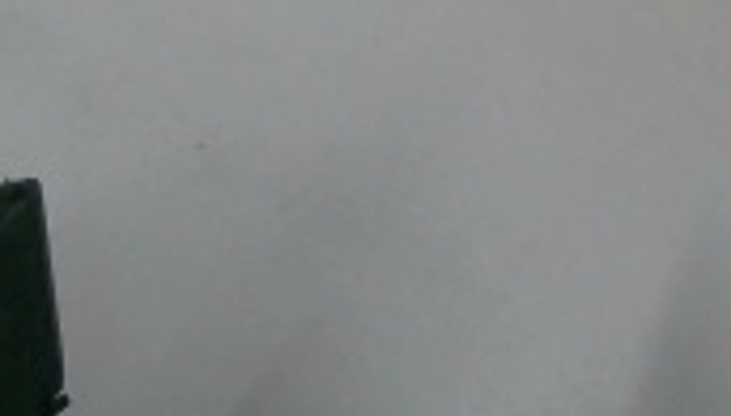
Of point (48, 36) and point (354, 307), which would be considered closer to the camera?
point (354, 307)

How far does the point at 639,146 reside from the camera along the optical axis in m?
0.162

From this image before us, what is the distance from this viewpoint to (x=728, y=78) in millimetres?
173

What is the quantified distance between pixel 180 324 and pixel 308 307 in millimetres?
19

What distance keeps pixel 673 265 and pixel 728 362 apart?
0.70 inches

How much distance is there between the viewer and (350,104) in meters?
0.162

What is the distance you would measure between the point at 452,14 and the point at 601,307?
6.6 cm

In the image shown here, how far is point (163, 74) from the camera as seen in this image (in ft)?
0.534

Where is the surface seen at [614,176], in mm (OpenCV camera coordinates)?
(43, -6, 157)

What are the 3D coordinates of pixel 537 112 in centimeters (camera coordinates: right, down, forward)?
(3.1, -1.7, 16.4)

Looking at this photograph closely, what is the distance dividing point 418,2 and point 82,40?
6.2cm

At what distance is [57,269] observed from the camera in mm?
140

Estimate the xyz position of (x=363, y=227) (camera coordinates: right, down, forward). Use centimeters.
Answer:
(0.0, 0.3, 14.8)

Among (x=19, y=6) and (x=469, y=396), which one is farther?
(x=19, y=6)

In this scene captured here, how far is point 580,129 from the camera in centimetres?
16.3

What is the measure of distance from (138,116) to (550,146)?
0.071 metres

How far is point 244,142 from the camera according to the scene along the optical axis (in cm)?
15.6

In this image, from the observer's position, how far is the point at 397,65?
168 mm

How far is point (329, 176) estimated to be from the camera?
0.153 metres
